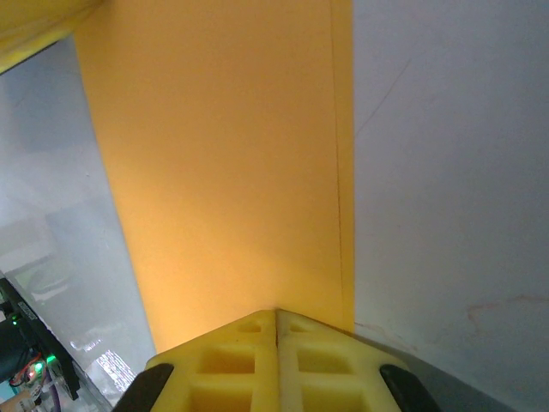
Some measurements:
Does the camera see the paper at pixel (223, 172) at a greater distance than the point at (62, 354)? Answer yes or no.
No.
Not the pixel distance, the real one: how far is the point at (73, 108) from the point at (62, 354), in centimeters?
32.7 cm
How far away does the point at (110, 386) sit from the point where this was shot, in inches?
About 10.6 in.
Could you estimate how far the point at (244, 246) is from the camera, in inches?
The depth is 3.6 in.
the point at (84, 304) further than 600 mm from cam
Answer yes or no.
No.
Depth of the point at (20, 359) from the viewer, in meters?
Looks like 0.372 m.
